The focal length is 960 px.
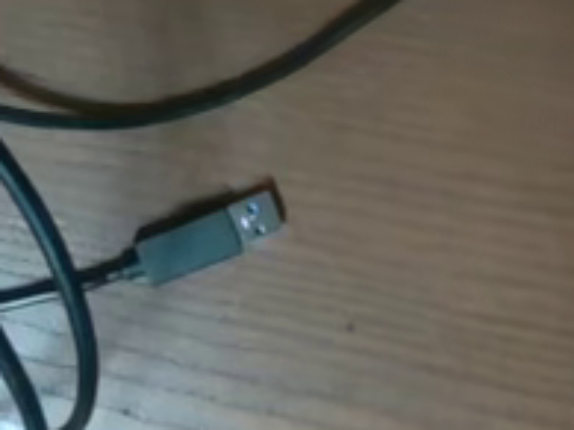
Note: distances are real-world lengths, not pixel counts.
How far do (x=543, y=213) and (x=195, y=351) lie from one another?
0.100 metres

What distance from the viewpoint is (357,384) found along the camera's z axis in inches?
11.09

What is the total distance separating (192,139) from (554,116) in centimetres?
9.4

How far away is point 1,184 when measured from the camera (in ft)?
0.857

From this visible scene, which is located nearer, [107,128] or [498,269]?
[107,128]

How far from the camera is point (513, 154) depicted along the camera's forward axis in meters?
0.278

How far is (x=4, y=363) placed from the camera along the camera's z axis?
0.261 meters

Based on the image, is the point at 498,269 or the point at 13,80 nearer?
the point at 13,80

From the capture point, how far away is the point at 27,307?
26.7 cm

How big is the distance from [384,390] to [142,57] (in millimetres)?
115

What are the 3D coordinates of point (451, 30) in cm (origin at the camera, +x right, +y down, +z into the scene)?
(4.0, -4.7, 27.1)

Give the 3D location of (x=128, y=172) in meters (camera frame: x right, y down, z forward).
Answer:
(-0.044, -0.012, 0.265)

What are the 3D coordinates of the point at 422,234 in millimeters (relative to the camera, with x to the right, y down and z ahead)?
(35, 6, 278)

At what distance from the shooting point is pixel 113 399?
274 millimetres

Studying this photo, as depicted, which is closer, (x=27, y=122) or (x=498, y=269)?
(x=27, y=122)

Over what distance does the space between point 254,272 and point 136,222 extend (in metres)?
0.036

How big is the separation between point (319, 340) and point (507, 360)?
2.04 inches

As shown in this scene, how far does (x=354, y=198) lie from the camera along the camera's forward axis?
0.900ft

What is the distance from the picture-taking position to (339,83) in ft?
0.884

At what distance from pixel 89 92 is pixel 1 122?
26 mm

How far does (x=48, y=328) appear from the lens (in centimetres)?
26.8
